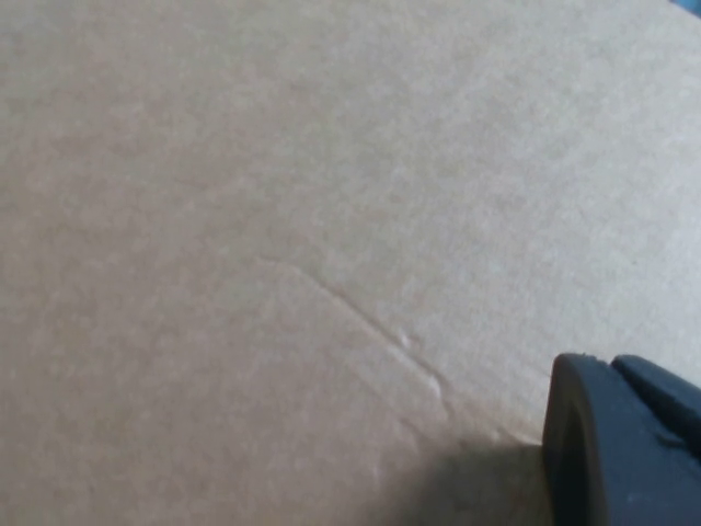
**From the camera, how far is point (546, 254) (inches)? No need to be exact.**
That's 6in.

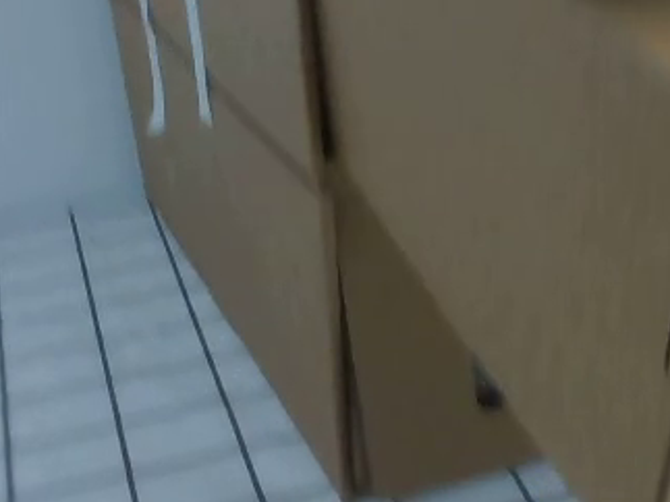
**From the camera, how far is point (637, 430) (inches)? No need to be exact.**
That's 11in.

